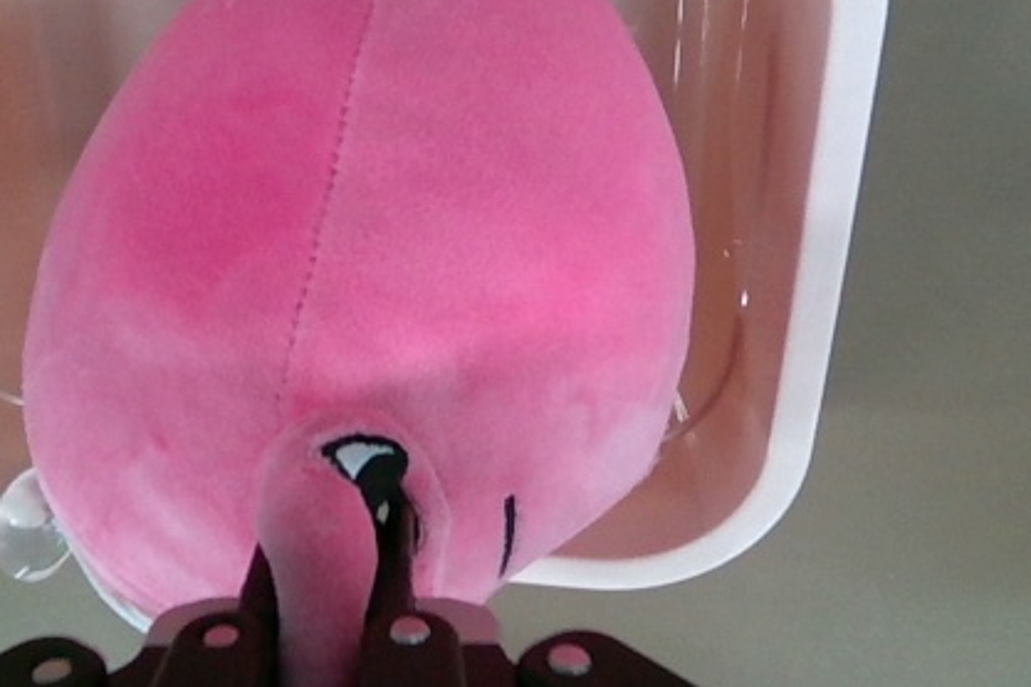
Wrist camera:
### More than 8 centimetres wide: is that true of the toy? Write 1 for yes and 0 for no.
1

